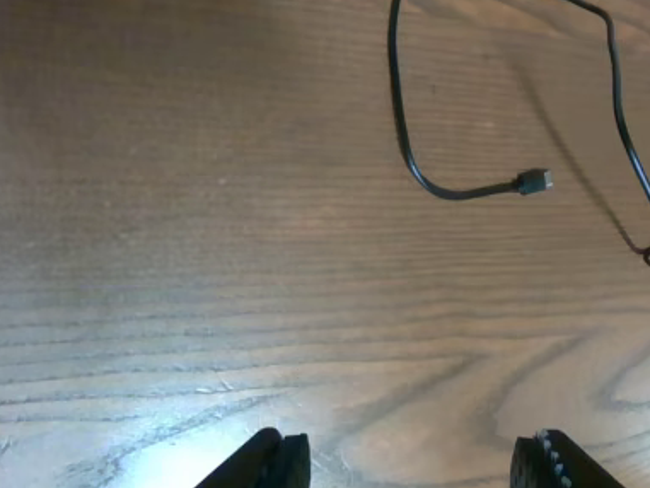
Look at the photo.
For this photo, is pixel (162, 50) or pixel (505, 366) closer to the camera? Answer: Pixel (162, 50)
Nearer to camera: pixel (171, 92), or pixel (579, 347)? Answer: Pixel (171, 92)
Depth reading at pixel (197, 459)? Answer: Approximately 25 cm
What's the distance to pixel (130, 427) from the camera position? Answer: Approximately 24 cm
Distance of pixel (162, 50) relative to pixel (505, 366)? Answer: Approximately 23 cm
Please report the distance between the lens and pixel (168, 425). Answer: Approximately 25 cm
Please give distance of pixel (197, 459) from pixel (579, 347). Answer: Approximately 23 cm
